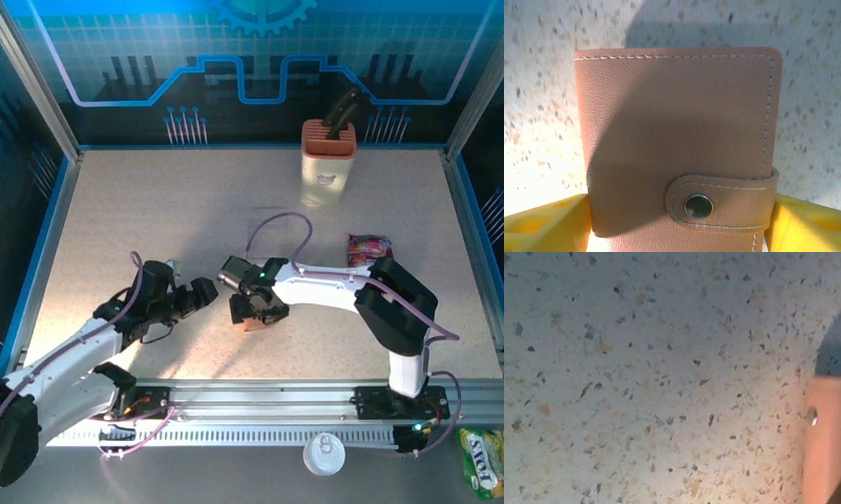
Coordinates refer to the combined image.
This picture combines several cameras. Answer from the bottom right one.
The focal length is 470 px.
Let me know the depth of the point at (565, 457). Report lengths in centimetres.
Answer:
14.0
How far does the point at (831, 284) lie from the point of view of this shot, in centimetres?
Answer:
19.5
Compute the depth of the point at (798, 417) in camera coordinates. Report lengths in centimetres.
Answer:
19.2
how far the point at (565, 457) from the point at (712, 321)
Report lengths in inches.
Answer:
2.6
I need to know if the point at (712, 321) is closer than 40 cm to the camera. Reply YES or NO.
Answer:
YES
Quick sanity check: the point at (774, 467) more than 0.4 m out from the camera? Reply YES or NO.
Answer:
NO
